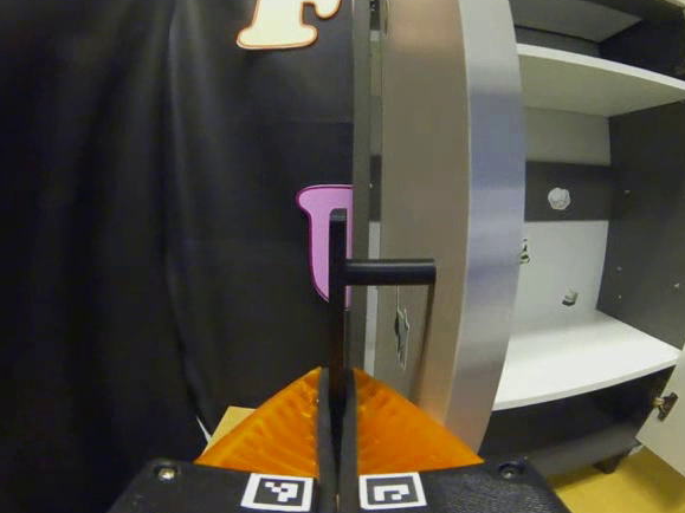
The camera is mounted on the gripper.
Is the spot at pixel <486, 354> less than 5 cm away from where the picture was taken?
No
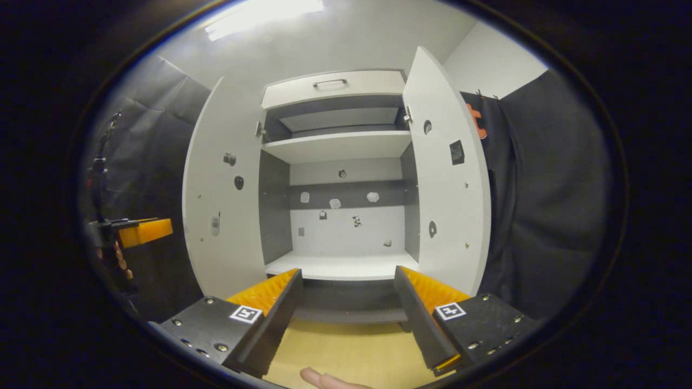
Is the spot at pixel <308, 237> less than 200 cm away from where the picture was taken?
Yes
